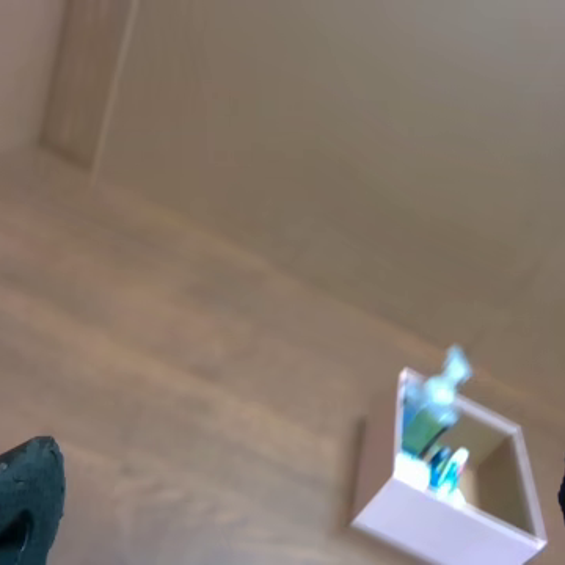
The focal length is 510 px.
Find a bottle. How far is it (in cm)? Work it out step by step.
Position in the image: (429, 399)
Edges: (419, 386), (454, 421)
Span in pixels = √((454 − 419)² + (421 − 386)²) = 49 px
True span ≈ 6.5 cm
Distance = focal length × true span ÷ span in pixels = 510 × 6.5 ÷ 49 = 67.7 cm
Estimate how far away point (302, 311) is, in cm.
88.7
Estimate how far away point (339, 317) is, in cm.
92.9
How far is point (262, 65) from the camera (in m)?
0.818
